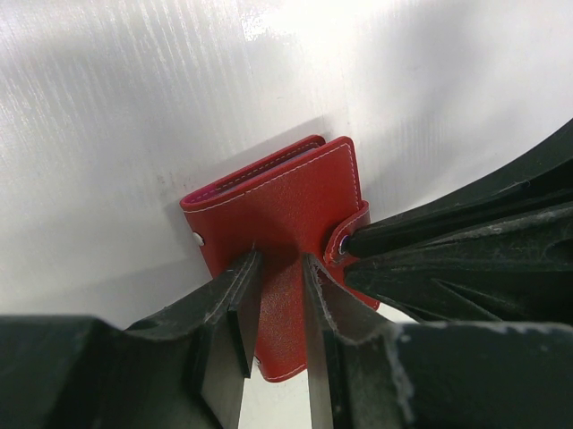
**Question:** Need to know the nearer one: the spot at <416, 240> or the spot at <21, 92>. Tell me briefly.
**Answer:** Going with the spot at <21, 92>.

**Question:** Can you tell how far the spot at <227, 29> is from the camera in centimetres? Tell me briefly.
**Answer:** Its depth is about 13.3 cm.

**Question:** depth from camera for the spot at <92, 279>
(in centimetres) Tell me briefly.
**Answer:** Somewhere near 13.2 cm.

